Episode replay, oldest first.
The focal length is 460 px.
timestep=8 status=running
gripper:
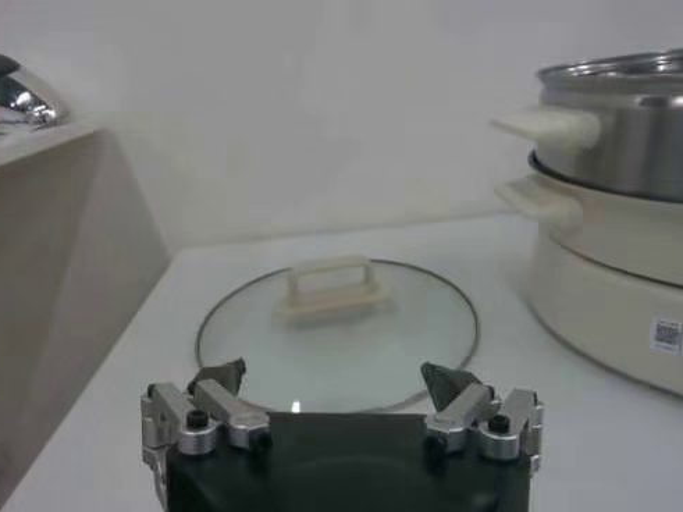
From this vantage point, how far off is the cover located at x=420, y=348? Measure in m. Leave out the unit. 0.415
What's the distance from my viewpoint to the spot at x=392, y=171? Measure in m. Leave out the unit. 0.669
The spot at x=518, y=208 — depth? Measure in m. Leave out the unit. 0.366
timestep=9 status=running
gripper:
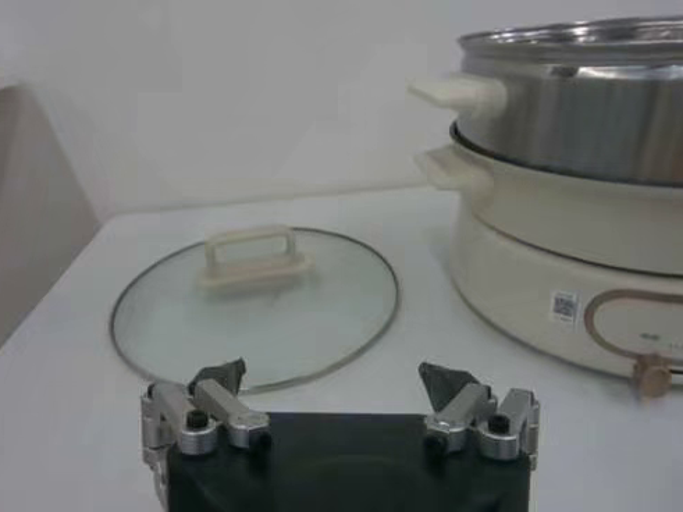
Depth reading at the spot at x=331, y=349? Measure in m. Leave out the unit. 0.375
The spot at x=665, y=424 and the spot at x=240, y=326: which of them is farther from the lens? spot at x=240, y=326
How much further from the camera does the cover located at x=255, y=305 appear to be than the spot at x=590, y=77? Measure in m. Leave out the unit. 0.178
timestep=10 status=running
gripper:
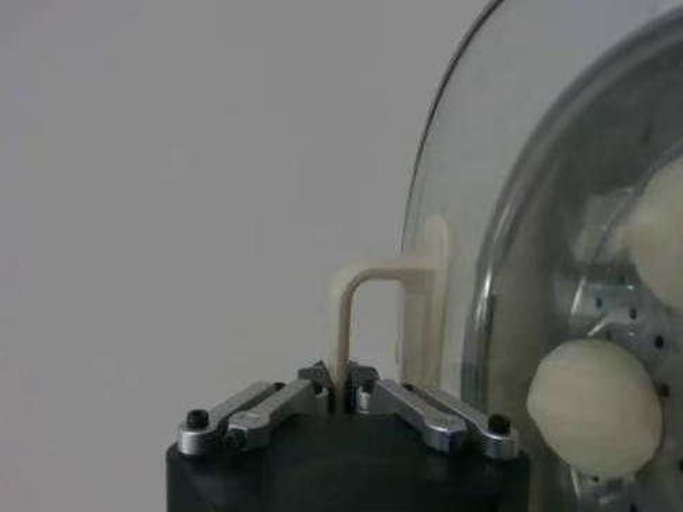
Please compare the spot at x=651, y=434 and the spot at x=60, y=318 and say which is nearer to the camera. spot at x=651, y=434
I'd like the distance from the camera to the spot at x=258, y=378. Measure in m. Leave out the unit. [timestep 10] 0.470
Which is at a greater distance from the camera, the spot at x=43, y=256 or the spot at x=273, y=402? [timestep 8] spot at x=43, y=256
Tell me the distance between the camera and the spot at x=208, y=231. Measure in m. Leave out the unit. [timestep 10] 0.441
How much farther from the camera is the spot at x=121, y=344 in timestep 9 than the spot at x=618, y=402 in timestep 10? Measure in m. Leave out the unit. 0.150
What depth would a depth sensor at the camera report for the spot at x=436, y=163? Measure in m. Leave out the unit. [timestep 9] 0.373
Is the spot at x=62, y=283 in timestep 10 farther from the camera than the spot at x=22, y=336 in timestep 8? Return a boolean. False
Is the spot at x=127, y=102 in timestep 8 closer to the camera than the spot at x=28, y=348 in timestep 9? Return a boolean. False
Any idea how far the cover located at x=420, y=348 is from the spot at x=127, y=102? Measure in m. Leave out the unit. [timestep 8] 0.510
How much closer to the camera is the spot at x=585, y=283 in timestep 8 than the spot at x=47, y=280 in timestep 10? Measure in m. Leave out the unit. 0.071
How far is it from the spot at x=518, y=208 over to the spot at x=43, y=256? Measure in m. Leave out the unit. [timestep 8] 0.691
